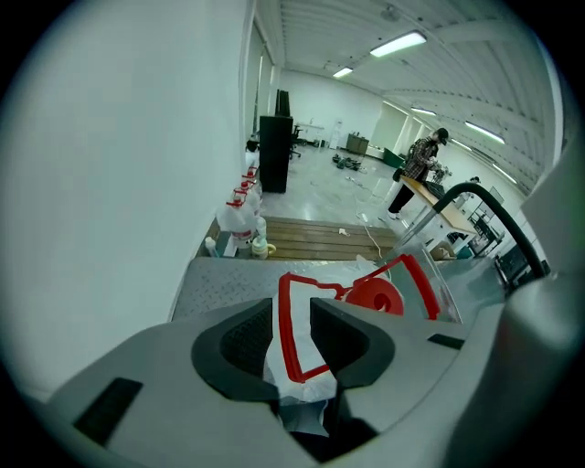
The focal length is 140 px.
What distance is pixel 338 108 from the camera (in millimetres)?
3822

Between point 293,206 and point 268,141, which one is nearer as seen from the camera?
point 268,141

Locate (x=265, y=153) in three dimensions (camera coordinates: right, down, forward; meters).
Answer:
(-0.324, -1.039, 1.631)

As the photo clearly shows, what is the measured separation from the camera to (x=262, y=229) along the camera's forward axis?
3.551 ft

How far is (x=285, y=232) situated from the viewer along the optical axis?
4.510 feet

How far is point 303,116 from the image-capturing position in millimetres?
4052

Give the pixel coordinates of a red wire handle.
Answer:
(285, 333)

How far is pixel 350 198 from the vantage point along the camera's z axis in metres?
2.285

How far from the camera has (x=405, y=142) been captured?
4.410 m

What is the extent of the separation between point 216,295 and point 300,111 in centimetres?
570.8

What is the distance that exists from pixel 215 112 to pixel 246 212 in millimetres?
764

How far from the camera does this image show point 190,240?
2.199 feet

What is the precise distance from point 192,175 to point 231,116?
0.758m

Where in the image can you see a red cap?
[375, 297]

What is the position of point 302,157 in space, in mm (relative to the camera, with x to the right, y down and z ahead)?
(318, -2071, 3505)

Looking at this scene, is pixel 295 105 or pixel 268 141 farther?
pixel 295 105

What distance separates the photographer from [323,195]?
221.4 centimetres

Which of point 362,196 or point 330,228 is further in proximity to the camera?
point 362,196

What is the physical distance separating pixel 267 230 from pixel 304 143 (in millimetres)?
4686
